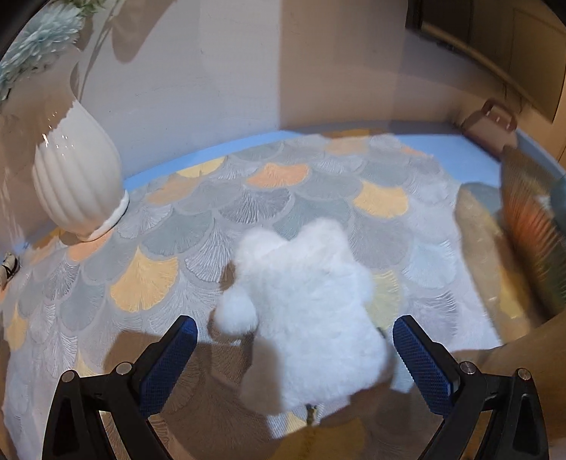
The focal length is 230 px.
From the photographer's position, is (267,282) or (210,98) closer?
(267,282)

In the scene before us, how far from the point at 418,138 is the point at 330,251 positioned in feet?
0.982

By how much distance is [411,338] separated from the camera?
8.1 cm

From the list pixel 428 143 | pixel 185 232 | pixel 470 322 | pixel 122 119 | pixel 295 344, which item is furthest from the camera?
pixel 428 143

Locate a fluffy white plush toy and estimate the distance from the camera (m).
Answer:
[310, 315], 0.091 m

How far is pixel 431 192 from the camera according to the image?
0.195 metres

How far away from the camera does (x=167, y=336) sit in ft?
0.268

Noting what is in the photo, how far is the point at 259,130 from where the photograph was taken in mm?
280

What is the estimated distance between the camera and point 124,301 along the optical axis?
0.129 meters

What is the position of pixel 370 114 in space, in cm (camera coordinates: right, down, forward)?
(13.3, -18.4, 31.7)

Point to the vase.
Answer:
(78, 178)

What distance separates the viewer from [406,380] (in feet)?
0.314

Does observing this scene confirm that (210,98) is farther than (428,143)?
No

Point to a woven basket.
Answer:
(537, 224)

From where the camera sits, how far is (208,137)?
25.9 centimetres

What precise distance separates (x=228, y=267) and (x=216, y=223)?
41 mm

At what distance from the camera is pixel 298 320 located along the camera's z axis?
0.090 meters

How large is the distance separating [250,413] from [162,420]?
52 mm

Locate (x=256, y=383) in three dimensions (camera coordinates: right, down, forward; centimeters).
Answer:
(-1.2, 6.5, 8.4)

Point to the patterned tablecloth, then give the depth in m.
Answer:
(199, 217), 0.177 m

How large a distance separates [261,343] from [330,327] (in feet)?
0.098
